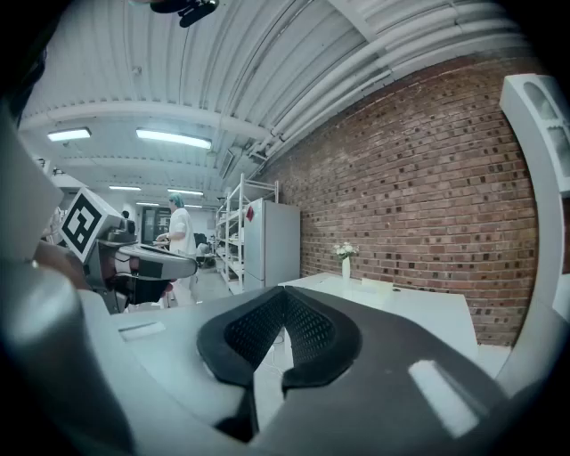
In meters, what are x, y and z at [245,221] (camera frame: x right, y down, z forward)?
(-0.495, -0.039, 1.657)

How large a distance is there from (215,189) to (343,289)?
5.018 m

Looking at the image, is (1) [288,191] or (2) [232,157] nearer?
(1) [288,191]

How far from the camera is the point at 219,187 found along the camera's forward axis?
440.9 cm

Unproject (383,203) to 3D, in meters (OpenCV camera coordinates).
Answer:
(0.784, -0.166, 0.923)

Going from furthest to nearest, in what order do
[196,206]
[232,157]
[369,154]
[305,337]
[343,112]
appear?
[196,206] > [232,157] > [343,112] > [369,154] > [305,337]

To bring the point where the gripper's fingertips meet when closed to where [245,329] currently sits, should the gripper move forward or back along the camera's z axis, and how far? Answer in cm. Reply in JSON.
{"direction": "back", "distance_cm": 4.8}

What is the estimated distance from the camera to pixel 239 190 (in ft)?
6.772

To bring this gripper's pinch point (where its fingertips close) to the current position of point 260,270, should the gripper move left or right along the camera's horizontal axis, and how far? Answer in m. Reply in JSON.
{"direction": "left", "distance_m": 0.233}

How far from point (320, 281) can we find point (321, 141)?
5.171ft

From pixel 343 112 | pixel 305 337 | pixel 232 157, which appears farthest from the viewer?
pixel 232 157

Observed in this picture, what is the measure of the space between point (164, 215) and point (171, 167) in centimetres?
228.7

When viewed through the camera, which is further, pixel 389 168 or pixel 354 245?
pixel 354 245

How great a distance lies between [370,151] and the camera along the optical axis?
0.990 meters

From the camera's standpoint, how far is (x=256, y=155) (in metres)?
2.181

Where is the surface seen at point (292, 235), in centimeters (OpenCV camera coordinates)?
(9.2, 12.9, 155.2)

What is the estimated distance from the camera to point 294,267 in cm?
154.5

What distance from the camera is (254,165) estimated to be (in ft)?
8.459

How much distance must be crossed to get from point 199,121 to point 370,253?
2.579 meters

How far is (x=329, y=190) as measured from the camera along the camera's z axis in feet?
4.521

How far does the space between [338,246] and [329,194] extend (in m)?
0.563

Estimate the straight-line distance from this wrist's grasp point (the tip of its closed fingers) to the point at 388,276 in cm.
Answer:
115.2

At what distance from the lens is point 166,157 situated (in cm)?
238.1

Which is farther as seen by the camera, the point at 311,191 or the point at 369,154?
the point at 311,191

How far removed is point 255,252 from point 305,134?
1715 mm

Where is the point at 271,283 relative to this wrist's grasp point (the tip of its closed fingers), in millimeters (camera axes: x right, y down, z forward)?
(-133, 567, 1229)

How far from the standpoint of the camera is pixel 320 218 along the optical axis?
57.84 inches
